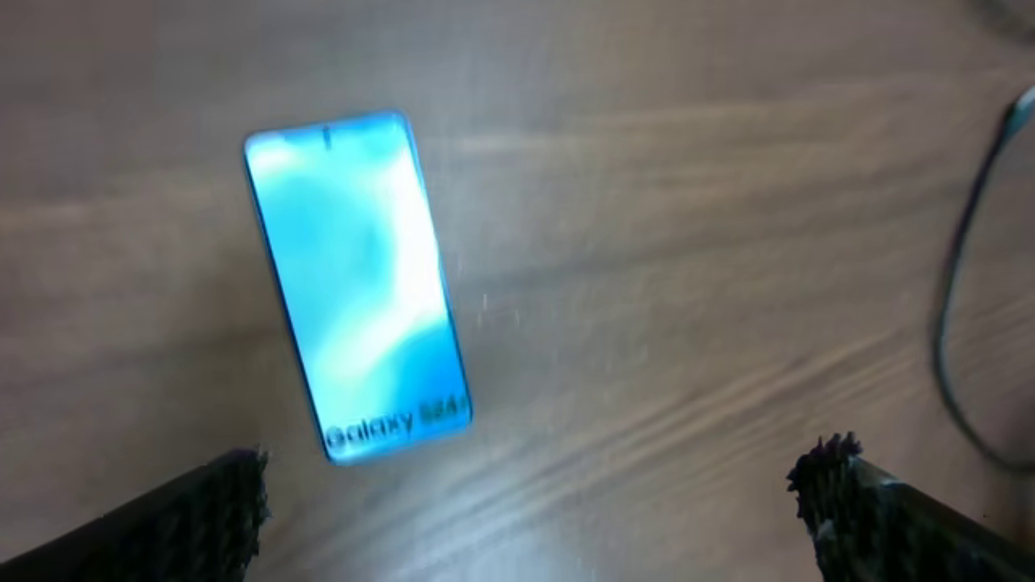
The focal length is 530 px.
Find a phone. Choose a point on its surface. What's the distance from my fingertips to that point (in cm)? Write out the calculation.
Where the fingertips would meet: at (513, 478), depth ≈ 9.5 cm
Phone: at (359, 283), depth ≈ 24.7 cm
Forward = object depth - fingertip depth = 24.7 - 9.5 = 15.2 cm
Right of the fingertips ≈ -7.4 cm
Down from the fingertips ≈ -3.8 cm
Straight-line distance = √(forward² + right² + down²) = √(15.2² + (-7.4)² + (-3.8)²) = 17.3 cm
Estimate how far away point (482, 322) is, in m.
0.274
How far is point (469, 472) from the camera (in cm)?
27.9
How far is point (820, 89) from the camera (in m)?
0.318
